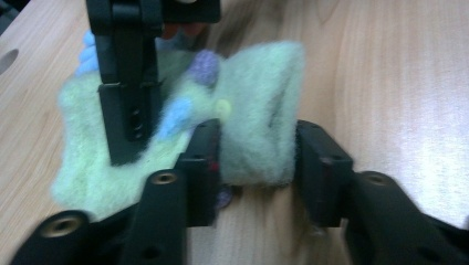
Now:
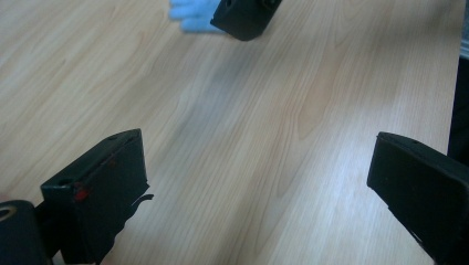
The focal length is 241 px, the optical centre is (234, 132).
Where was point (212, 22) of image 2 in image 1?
moved
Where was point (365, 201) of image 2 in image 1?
out of view
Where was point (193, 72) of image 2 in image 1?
hidden
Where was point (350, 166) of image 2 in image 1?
out of view
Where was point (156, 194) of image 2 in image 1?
out of view
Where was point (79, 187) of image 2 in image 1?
on the gripper
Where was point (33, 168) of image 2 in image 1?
out of view
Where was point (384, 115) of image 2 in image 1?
out of view
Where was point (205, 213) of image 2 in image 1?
out of view
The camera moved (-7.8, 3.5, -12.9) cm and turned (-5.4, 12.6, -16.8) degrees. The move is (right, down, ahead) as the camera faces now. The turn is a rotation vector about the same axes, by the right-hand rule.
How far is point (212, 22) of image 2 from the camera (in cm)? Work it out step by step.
In image 1: it moved, so can't triangulate
Estimated depth ≈ 10.9 cm
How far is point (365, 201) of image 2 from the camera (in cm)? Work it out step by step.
In image 1: out of view, so can't triangulate
Estimated depth ≈ 20.2 cm
